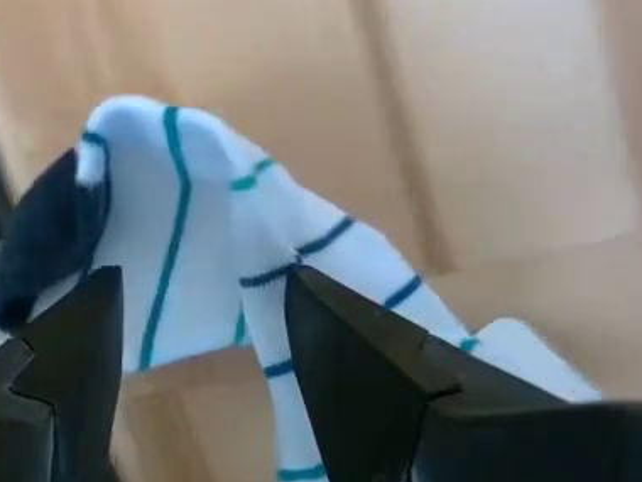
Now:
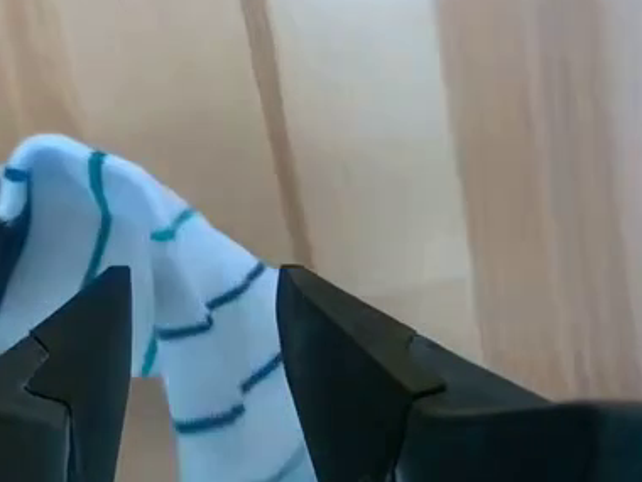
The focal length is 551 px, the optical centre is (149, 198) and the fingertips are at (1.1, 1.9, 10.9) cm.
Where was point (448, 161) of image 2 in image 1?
[609, 123]
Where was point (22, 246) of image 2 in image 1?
[108, 207]
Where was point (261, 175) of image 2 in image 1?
[372, 138]
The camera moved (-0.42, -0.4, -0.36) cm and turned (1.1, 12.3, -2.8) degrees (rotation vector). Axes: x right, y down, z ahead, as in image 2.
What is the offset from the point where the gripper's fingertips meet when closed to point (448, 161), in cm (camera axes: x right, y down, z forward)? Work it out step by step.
Match in image 1: (609, 123)
Lens distortion: small
With the camera's turn undone = (609, 123) rotated by (-1.1, -12.3, 2.8) degrees = (438, 160)
Disparity in x = 438 - 448 = -10 px
Pixels from centre = 438 - 149 = 289 px
Depth = (focal length * move right - pixels from centre * move ahead) / disparity = (551 * (-0.42) - 289 * (-0.36)) / (-10) = (-231.42 - (-104.04)) / (-10) = -127.38 / (-10) = 12.7 cm
Right of the camera = (x - centre x) * depth / focal length = (448 - 149) * 12.7 / 551 = 6.9 cm
Down from the camera = (y - centre y) * depth / focal length = (161 - 198) * 12.7 / 551 = -0.9 cm
Offset = (right, down, depth) - fingertips = (6.9, -0.9, 12.7) - (1.1, 1.9, 10.9) = (5.8, -2.8, 1.8) cm
Would closing now pinch that exact spot? no
